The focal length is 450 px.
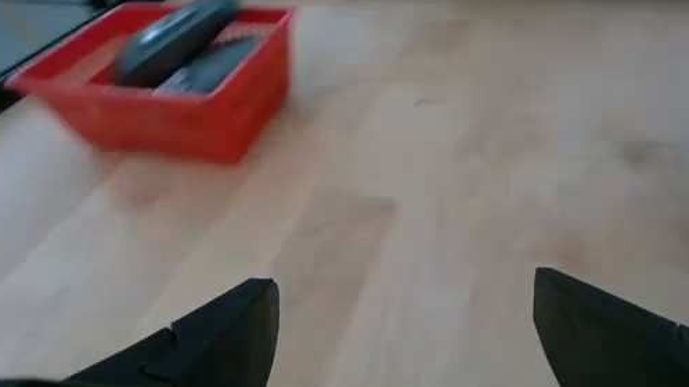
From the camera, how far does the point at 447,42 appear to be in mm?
364

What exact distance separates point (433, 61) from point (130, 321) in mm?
269

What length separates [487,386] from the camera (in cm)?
16.5

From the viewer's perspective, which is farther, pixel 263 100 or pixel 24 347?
pixel 263 100

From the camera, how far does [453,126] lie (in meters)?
0.28

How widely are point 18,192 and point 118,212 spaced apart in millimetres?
85

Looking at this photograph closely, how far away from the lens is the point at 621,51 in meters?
0.32

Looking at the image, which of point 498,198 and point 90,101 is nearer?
point 498,198

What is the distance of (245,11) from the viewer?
314 millimetres

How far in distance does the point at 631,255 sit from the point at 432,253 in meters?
0.09

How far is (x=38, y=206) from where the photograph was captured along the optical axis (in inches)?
11.30

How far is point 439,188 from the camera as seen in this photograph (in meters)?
0.25

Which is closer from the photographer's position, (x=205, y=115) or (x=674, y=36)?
(x=205, y=115)

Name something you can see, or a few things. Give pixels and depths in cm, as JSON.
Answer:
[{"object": "red basket", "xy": [158, 79], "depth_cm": 31.3}]

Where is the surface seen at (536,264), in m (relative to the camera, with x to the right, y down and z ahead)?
(0.088, 0.033, 0.201)

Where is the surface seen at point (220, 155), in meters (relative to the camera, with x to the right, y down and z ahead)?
(-0.077, -0.023, 0.282)

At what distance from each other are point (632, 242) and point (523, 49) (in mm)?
192

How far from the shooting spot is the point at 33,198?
29.4 cm
